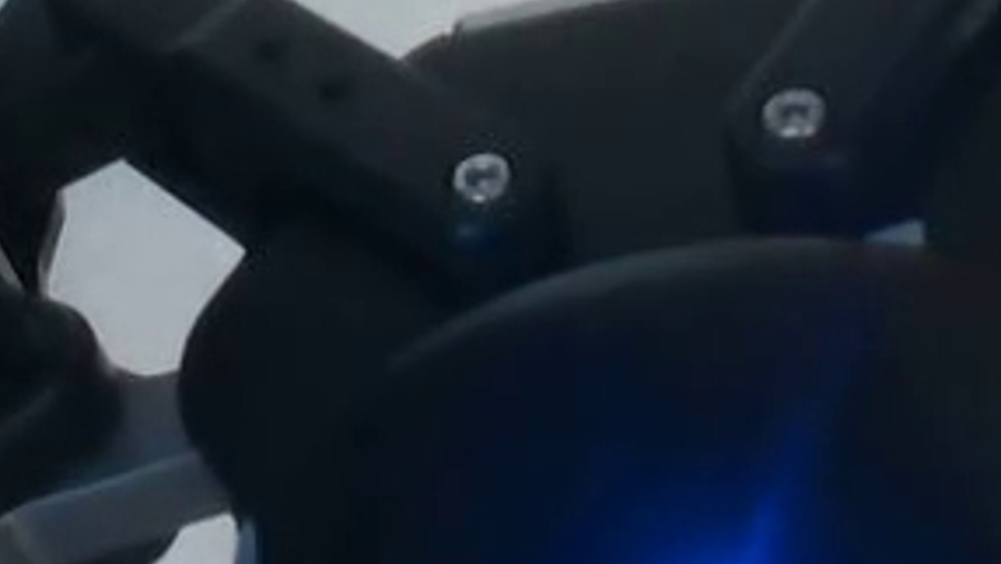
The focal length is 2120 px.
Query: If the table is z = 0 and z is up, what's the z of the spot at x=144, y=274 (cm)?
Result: 0.0 cm
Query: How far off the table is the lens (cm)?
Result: 38.9 cm
